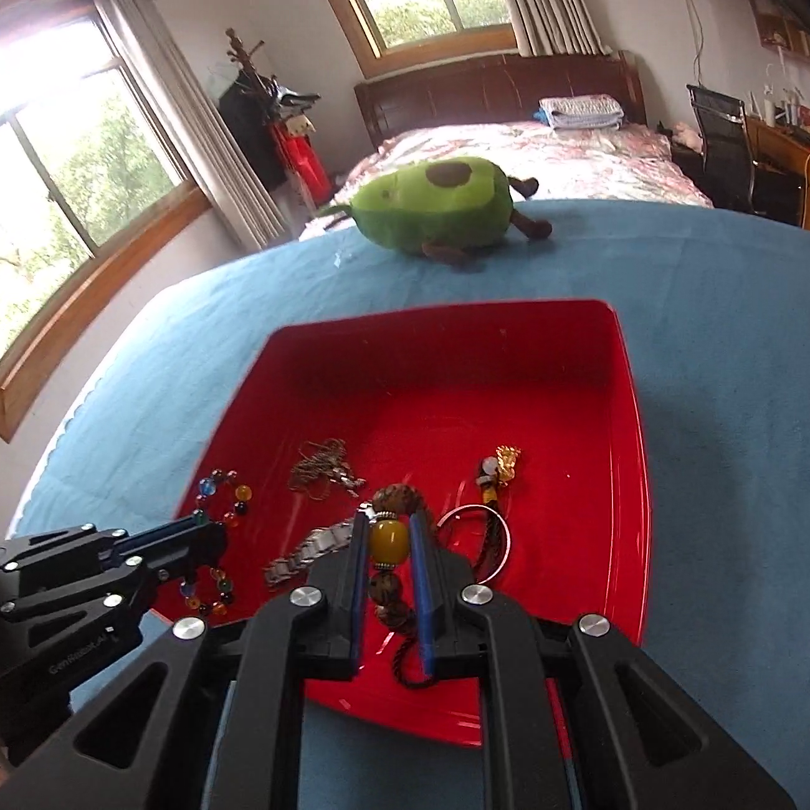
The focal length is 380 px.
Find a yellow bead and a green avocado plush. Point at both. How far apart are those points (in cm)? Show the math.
Yellow bead: pixel (389, 541), depth ≈ 10.8 cm
Green avocado plush: pixel (439, 209), depth ≈ 34.3 cm
Offset across the image ≈ 25.8 cm
Depth offset = 34.3 - 10.8 = 23.5 cm
Straight-line distance = sqrt(offset across the image^2 + depth offset^2) = sqrt(25.8^2 + 23.5^2) = 34.9 cm
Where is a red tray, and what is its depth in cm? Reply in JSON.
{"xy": [632, 449], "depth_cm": 15.6}
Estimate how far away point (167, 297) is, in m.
0.733
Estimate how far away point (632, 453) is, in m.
0.156
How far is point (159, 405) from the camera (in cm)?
43.5
